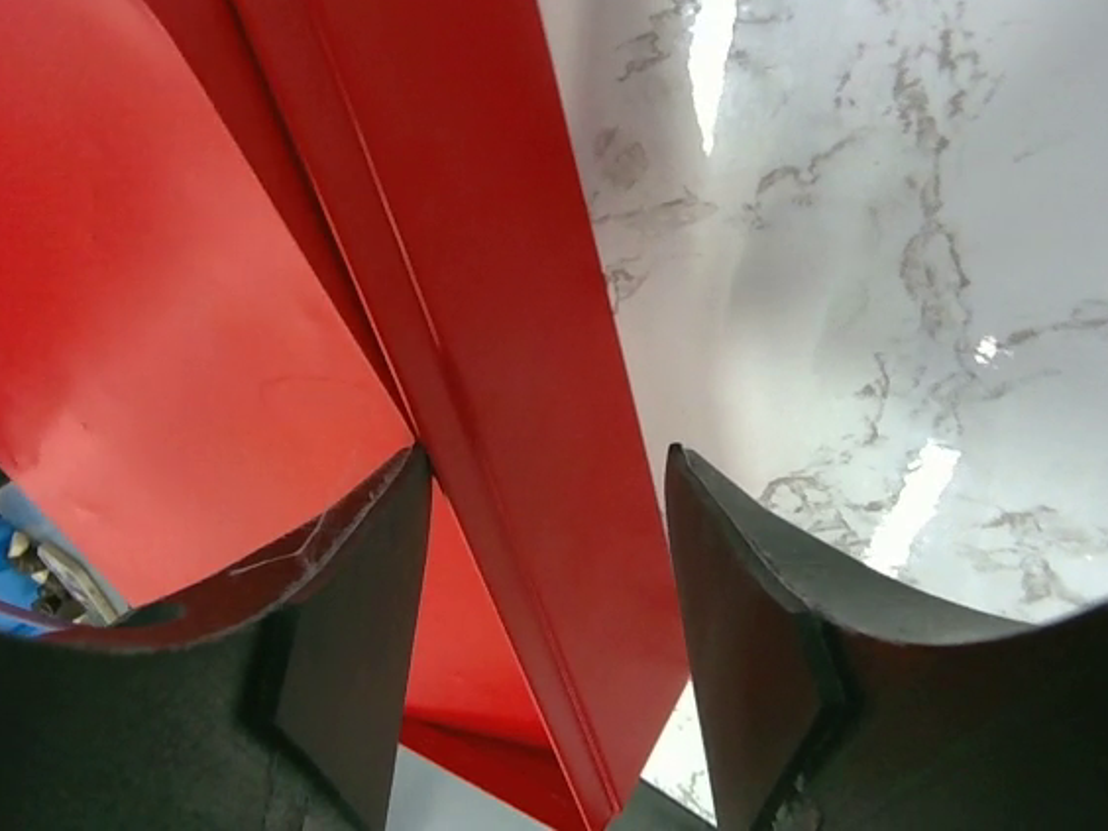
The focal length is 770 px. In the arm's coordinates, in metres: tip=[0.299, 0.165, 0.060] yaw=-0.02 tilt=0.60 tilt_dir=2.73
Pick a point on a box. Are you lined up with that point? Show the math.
Box: pixel (166, 283)
Spot straight below the gripper: (663, 334)
Offset right in the image: about -0.069 m
Offset up in the image: about 0.033 m
Image right, in the arm's axes = (cos(yaw), sin(yaw)) = (cos(-0.02), sin(-0.02)) = (1.000, -0.020)
Image up, in the arm's axes = (-sin(yaw), cos(yaw)) = (0.020, 1.000)
Move = offset right * image right + offset up * image up = -0.069 * (1.000, -0.020) + 0.033 * (0.020, 1.000) = (-0.068, 0.034) m
Goal = tip + move = (0.299, 0.165) + (-0.068, 0.034) = (0.231, 0.199) m
Distance to move = sqrt((-0.068)^2 + 0.034^2) = 0.076 m
Lined up (within 0.02 m)? 0.076 >= 0.02, so no
